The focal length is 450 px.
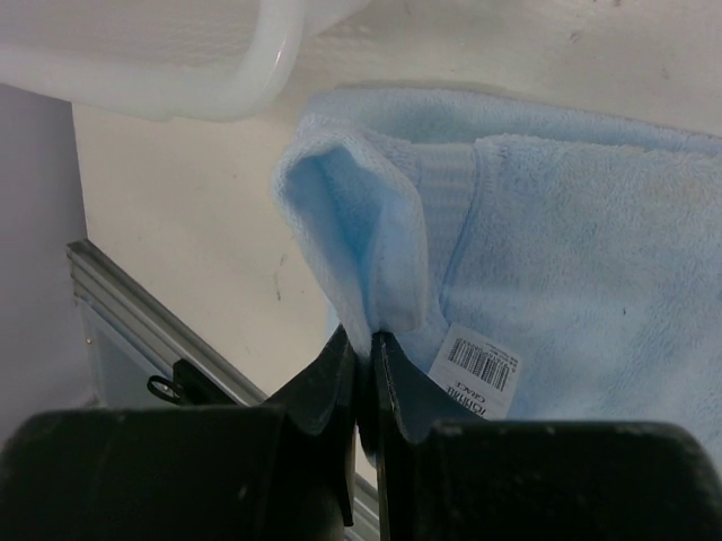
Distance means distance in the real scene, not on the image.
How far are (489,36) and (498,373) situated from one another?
0.467 ft

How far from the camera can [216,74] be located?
0.449 ft

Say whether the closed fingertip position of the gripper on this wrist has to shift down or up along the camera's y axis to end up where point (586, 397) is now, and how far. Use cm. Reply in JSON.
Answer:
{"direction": "down", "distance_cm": 3.5}

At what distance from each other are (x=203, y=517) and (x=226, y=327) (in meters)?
0.38

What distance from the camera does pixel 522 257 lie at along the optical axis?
7.19 inches

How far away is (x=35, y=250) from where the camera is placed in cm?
46.4

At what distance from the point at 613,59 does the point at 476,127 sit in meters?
0.05

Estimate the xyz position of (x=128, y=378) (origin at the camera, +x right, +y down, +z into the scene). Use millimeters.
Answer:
(-307, 128, 558)

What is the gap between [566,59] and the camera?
0.17m

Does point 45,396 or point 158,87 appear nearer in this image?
point 158,87

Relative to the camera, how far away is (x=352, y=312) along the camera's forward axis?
0.12 metres

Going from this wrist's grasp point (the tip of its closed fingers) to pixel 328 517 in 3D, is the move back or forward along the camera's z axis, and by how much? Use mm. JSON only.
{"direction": "back", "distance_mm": 81}

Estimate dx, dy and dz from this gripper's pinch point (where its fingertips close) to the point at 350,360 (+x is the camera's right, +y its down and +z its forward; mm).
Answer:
(-3, 2, -42)

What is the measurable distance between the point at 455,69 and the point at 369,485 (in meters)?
0.32

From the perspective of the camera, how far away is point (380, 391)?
0.287 ft

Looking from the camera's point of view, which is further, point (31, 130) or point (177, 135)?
point (31, 130)

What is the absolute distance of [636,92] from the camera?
16.1 cm

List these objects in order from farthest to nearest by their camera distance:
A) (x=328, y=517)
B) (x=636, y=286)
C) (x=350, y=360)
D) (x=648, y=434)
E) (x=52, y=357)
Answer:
(x=52, y=357) > (x=636, y=286) > (x=350, y=360) > (x=328, y=517) > (x=648, y=434)

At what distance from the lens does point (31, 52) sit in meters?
0.19

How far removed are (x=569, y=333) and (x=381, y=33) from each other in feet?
0.52

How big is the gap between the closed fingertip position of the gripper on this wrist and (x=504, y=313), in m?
0.07

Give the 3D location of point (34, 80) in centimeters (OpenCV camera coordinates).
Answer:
(-14.6, -8.6, 19.0)

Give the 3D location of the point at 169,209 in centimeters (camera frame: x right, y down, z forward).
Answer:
(-16.5, -5.7, 36.4)

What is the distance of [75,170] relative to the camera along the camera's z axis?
0.44m

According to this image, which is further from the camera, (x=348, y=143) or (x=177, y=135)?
(x=177, y=135)

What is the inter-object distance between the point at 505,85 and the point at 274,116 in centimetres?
13.7

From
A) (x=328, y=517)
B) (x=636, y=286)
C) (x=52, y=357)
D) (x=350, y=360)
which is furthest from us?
(x=52, y=357)
